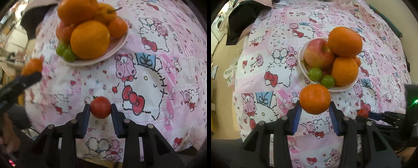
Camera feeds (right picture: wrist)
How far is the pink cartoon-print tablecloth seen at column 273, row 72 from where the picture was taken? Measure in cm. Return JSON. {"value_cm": 19.0}
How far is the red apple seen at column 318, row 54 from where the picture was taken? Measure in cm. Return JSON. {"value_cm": 17.2}
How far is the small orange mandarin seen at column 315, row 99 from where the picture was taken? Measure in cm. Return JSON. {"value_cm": 9.8}
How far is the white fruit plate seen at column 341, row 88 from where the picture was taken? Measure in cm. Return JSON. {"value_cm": 20.3}
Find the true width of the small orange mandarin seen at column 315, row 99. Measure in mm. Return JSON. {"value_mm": 44}
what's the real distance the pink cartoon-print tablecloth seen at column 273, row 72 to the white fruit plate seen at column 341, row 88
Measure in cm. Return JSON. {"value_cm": 18.7}
